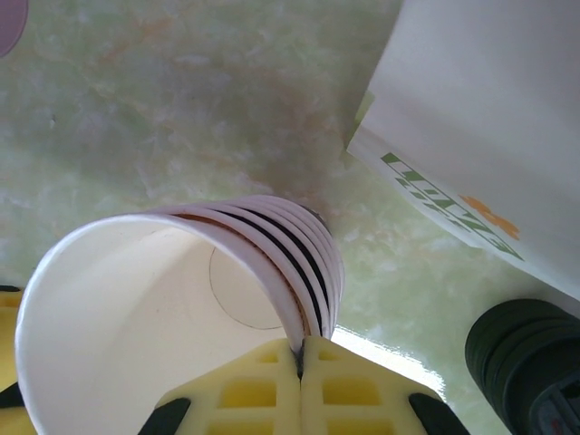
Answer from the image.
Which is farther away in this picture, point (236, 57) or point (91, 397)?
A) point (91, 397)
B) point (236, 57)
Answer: B)
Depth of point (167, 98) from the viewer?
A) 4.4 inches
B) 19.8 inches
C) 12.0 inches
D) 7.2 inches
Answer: C)
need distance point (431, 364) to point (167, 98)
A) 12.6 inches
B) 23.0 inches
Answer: A)
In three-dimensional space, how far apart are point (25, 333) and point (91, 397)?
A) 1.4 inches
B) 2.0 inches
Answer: A)
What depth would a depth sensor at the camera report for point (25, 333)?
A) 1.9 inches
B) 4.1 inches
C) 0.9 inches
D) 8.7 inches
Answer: B)
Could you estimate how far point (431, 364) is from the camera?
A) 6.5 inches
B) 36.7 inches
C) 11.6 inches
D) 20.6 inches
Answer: C)
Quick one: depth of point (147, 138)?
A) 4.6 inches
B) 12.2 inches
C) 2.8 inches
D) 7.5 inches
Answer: B)
